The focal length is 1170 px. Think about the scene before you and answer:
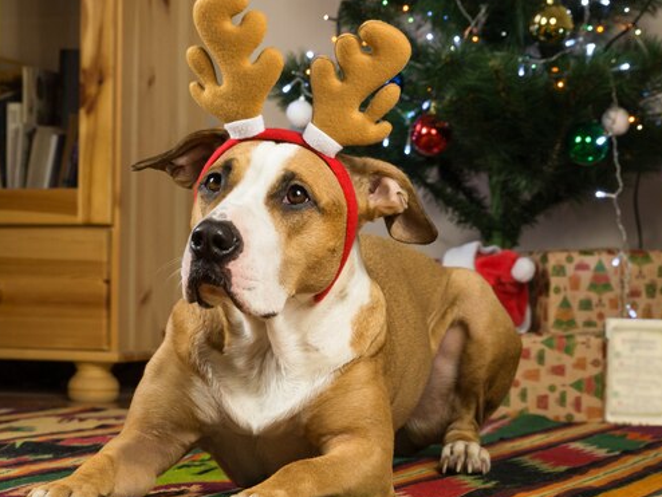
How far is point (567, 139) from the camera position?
291 cm

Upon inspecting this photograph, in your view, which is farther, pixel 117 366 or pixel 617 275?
pixel 117 366

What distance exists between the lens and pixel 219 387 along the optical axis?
5.19 feet

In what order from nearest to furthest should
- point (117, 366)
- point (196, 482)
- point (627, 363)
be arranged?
point (196, 482) < point (627, 363) < point (117, 366)

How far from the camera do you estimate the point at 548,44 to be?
294cm

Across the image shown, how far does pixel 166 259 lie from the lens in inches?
130

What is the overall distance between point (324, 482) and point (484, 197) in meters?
2.08

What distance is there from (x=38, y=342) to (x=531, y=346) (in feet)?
4.16

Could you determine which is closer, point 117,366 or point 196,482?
point 196,482

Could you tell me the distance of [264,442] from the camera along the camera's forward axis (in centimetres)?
159

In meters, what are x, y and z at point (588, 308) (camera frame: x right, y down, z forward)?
(0.65, 0.15, 2.97)

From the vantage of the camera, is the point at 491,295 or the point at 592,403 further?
the point at 592,403

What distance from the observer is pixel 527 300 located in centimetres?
305

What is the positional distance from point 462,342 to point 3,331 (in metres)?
1.42

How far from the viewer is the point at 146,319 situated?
3.17 metres

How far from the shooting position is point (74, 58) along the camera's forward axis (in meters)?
3.06

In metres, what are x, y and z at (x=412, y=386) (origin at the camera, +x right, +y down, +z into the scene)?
(0.13, 0.23, 1.93)

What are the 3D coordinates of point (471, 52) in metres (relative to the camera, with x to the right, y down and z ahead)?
(0.34, -0.48, 2.86)

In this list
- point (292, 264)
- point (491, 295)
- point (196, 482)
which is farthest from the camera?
point (491, 295)

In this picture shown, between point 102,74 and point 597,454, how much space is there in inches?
63.1

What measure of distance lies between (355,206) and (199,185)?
0.71 ft

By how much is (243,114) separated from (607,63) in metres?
1.47

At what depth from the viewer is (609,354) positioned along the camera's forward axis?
2.88 meters
